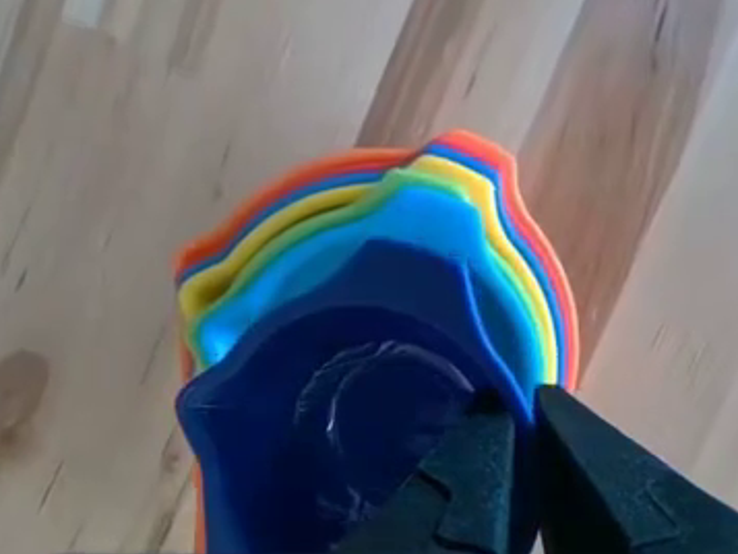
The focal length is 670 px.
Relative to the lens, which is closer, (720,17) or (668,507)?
(668,507)

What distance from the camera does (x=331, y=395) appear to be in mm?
117

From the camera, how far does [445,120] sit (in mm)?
191

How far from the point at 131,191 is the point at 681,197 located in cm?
15.9

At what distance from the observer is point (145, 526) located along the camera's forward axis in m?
0.210

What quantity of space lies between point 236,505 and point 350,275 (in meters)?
0.042

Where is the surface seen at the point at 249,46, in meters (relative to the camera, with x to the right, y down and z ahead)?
(-0.033, -0.064, 0.195)

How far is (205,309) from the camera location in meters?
0.136

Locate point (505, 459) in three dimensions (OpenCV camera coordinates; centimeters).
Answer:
(1.6, 2.1, 7.5)

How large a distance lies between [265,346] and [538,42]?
0.411 ft

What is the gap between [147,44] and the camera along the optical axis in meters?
0.198

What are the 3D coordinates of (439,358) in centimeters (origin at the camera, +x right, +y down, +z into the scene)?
(1.2, 1.4, 11.1)

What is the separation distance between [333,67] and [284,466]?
0.121 metres

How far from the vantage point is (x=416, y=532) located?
6.0 cm

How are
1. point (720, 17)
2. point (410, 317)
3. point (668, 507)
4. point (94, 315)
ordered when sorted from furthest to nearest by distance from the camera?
1. point (94, 315)
2. point (720, 17)
3. point (410, 317)
4. point (668, 507)

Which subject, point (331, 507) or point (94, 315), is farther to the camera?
point (94, 315)

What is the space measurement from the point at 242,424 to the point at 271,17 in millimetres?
126

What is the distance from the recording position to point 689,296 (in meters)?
0.189

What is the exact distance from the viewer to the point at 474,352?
10.2 cm

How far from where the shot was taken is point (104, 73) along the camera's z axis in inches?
7.86

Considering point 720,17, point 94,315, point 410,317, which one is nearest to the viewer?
point 410,317

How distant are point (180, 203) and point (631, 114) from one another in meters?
0.132
